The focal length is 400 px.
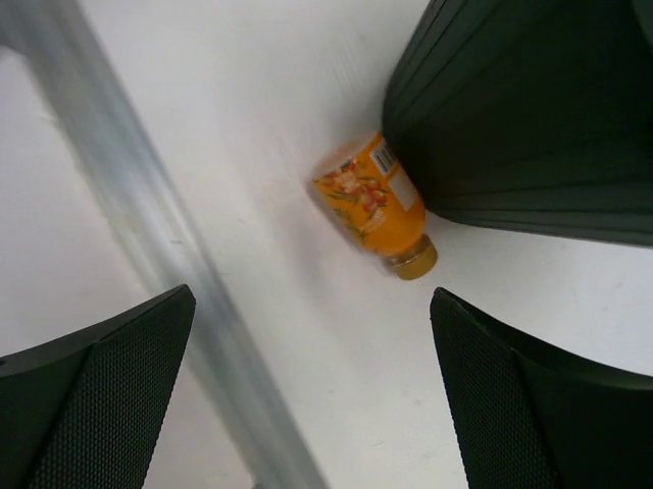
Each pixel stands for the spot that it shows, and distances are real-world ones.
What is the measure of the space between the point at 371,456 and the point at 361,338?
11.1 cm

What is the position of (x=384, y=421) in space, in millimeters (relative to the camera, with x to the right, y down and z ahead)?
(52, 155, 361)

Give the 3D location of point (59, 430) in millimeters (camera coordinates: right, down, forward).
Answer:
(-52, 35, 78)

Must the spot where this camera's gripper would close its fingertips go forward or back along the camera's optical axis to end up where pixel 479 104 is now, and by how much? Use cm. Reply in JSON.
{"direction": "forward", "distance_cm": 2.0}

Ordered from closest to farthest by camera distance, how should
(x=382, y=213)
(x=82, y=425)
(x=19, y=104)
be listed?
(x=82, y=425) < (x=382, y=213) < (x=19, y=104)

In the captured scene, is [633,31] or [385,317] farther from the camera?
[385,317]

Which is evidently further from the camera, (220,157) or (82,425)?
(220,157)

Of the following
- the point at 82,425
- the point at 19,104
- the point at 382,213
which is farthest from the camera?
the point at 19,104

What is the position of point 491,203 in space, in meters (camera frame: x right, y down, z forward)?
(0.091, -0.026, 0.220)

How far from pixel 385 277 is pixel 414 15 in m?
0.231

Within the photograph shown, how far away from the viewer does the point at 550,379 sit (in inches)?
2.77

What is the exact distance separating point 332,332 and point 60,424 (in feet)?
0.927

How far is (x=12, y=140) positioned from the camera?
0.310 metres

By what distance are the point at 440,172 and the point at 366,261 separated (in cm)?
12.1

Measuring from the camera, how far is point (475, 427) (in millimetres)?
104

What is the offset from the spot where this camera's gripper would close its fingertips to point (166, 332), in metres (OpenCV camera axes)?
(-0.045, 0.010, -0.022)

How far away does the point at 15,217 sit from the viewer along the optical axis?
313mm

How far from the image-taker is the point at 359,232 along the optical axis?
29.7 centimetres

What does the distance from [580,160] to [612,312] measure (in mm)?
328

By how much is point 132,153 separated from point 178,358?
24.8 centimetres

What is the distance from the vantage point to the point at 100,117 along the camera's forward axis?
12.80 inches

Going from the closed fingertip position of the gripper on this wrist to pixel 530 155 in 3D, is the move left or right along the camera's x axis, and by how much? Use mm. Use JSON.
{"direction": "right", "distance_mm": 86}

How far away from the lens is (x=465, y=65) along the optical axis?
16.8cm

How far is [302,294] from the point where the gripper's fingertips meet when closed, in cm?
20.0

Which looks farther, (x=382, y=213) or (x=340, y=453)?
(x=340, y=453)

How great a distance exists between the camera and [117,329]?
0.101m

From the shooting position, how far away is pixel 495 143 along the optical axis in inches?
6.83
